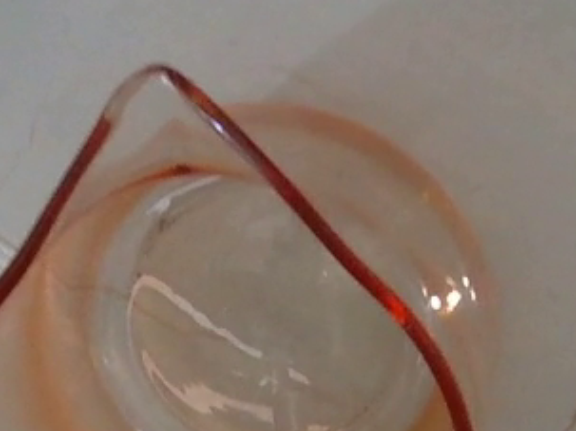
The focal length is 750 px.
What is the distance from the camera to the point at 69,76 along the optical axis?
17.9 cm

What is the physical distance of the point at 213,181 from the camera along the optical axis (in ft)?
0.573

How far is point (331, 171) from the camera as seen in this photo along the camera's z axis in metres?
0.175

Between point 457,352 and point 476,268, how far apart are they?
20 mm

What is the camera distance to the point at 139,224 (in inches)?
6.91

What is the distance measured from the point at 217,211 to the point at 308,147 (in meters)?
0.026

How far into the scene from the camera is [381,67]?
0.174 metres

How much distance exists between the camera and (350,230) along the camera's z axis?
0.574 feet

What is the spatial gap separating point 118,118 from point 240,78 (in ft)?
0.100

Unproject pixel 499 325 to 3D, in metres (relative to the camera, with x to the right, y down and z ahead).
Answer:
(0.048, 0.026, 0.177)

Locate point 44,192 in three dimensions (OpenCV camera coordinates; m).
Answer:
(-0.061, -0.006, 0.182)

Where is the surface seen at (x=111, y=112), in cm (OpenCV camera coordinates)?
(-4.3, -2.5, 17.8)

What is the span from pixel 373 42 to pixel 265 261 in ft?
0.180

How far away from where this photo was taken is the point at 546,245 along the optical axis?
0.175 m

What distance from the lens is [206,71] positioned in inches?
6.95

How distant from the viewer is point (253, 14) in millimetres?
175

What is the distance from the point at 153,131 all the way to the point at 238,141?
2.1 cm

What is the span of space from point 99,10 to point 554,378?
0.137 meters
